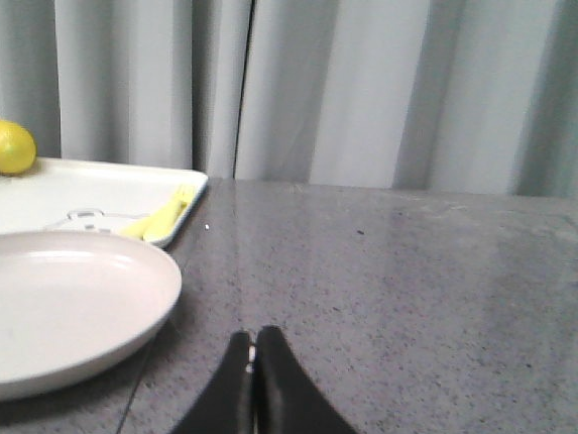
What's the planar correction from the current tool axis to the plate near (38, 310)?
147 millimetres left / 98 millimetres down
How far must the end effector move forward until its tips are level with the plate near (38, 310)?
202 millimetres
